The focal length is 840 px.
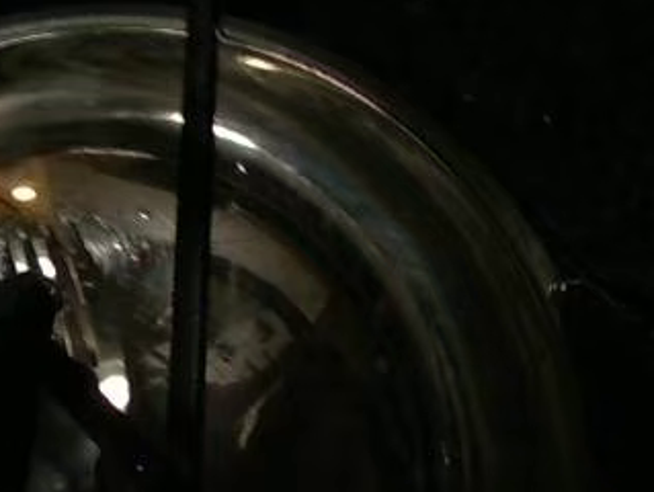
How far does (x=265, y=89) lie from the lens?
0.540 feet

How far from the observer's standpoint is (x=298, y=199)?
171mm

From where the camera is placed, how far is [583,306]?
0.341 ft

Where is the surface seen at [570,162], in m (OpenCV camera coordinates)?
(0.065, -0.023, 0.232)

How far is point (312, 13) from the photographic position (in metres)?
0.254

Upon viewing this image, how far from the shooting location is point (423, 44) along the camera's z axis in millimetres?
248

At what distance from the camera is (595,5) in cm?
25.3

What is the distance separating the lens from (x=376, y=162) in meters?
0.164

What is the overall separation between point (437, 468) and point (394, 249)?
42 millimetres

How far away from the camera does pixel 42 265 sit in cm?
16.6

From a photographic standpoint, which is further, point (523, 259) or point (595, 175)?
point (595, 175)

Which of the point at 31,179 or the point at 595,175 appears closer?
the point at 31,179

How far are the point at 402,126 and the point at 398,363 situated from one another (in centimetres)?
4.7

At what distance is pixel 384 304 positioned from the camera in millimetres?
168

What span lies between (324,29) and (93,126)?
10.2 cm

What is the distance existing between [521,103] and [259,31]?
10.1 cm

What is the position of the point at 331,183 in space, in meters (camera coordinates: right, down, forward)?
(0.000, -0.013, 0.168)

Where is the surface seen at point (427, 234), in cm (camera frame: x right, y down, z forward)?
(1.9, -0.2, 16.4)

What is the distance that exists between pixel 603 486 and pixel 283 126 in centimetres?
9.6

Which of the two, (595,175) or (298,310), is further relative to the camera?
(595,175)

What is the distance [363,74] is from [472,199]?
32 millimetres
